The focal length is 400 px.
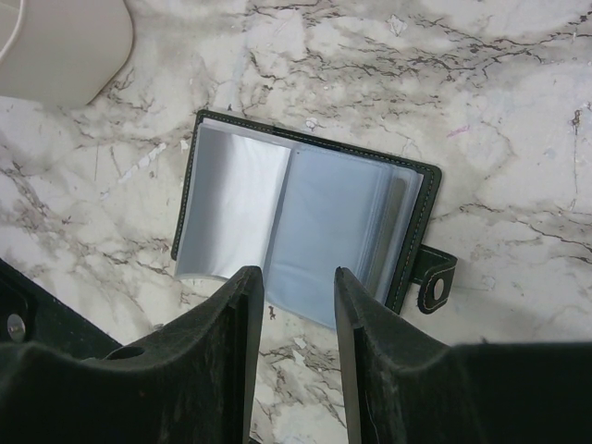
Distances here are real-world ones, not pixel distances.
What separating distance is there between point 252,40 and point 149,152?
0.377 feet

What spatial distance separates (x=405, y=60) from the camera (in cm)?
20.7

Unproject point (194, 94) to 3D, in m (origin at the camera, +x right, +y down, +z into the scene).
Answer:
(-0.069, -0.087, 0.277)

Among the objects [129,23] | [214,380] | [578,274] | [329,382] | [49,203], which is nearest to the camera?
[214,380]

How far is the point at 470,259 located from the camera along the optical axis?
19.9cm

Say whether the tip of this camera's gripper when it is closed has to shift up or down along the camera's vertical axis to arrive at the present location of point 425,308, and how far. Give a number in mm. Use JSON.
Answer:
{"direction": "down", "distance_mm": 22}

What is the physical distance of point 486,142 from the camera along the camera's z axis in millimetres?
191

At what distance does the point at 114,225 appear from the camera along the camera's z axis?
328 mm

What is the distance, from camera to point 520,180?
186 millimetres

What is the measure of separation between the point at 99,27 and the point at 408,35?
204 mm

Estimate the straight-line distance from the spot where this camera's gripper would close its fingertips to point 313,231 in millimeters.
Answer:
76

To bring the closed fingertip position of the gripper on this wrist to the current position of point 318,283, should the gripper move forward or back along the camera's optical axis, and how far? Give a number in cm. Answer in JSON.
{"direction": "forward", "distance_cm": 7.4}

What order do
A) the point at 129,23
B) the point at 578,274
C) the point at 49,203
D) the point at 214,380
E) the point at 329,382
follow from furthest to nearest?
the point at 49,203
the point at 129,23
the point at 329,382
the point at 578,274
the point at 214,380

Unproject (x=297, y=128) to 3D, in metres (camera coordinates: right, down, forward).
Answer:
(0.001, -0.056, 0.241)

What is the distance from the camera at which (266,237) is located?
0.244 m

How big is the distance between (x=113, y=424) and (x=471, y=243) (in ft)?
0.614

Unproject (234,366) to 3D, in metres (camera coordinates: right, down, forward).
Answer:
(-0.015, 0.035, 0.097)

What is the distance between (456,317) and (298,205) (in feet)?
0.339

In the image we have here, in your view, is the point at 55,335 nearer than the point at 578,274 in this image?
No

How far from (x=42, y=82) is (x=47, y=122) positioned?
0.094 metres

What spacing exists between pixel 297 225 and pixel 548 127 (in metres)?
0.133

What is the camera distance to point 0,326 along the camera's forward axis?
1.365 feet

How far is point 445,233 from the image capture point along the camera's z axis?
20.4 centimetres

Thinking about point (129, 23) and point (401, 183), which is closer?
point (401, 183)

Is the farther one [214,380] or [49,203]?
[49,203]

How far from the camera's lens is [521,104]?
0.183 metres

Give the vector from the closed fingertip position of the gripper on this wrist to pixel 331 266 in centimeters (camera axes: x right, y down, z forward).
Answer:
(1.9, 0.5, 7.0)
